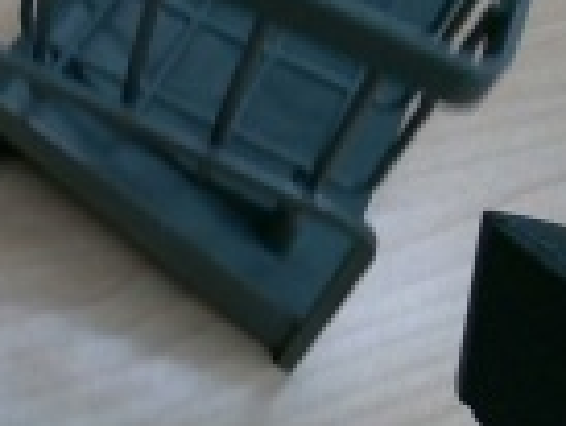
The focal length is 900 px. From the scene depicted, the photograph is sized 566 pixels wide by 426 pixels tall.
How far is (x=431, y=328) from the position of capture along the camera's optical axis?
0.242 metres

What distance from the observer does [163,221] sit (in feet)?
0.668

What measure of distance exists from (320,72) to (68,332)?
0.299 ft

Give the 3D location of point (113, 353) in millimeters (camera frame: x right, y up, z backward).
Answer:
(-40, -33, -209)

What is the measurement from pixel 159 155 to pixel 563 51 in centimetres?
16.4

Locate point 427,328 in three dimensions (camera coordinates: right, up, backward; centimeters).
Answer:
(3.5, -2.9, -24.1)

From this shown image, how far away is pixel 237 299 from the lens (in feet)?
0.693

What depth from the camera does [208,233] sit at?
0.207 metres

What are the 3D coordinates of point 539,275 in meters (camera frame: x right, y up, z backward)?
(0.024, -0.006, -0.096)

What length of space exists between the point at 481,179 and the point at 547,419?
0.186 meters

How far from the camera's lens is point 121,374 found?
0.678 feet

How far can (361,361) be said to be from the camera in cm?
23.0

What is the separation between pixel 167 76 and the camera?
0.214 m

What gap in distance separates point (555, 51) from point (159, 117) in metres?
0.162

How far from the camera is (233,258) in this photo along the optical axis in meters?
0.206

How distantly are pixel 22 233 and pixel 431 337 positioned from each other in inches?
4.20

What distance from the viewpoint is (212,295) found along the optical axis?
217 millimetres
